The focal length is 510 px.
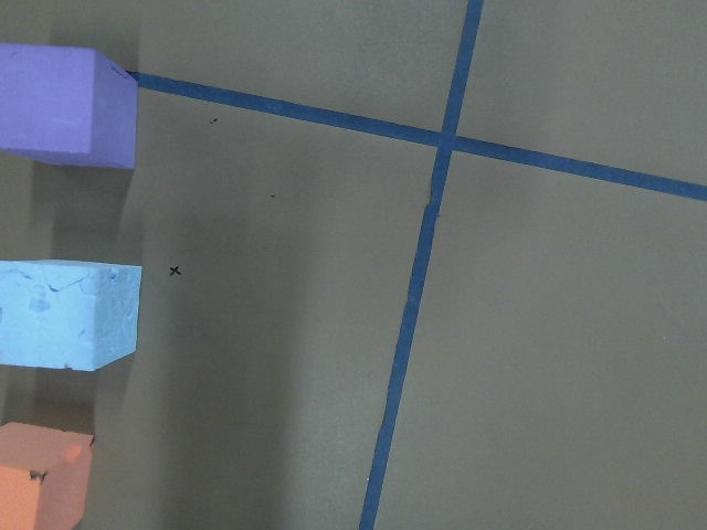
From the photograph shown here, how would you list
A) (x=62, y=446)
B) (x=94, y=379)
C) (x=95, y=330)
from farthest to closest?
(x=94, y=379) > (x=62, y=446) > (x=95, y=330)

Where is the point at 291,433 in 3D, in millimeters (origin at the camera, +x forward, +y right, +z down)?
(359, -45, 119)

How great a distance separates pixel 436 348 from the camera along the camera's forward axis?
35.8 centimetres

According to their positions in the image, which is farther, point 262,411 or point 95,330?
point 262,411

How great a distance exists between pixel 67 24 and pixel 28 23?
2.8 cm

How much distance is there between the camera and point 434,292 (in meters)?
0.356

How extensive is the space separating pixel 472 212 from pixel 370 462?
0.189 meters

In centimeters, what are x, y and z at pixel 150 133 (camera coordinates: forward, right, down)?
(35.1, -14.0, -9.0)

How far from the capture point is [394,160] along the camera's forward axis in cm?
35.3

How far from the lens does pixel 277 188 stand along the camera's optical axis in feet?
1.157

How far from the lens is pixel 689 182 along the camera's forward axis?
0.355 meters

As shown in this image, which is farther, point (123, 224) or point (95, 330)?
point (123, 224)

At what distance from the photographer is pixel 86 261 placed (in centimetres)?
35.4

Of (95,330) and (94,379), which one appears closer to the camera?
(95,330)

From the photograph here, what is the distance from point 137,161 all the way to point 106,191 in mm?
30

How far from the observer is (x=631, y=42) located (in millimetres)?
351

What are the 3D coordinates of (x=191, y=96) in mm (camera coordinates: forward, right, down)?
(350, -112, -114)

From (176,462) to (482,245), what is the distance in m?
0.263

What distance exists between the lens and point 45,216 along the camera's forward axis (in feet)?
1.157

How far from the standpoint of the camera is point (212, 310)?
1.167ft

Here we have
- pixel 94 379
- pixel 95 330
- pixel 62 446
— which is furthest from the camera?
pixel 94 379

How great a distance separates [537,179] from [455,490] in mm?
226

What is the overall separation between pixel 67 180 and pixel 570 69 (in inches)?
13.97
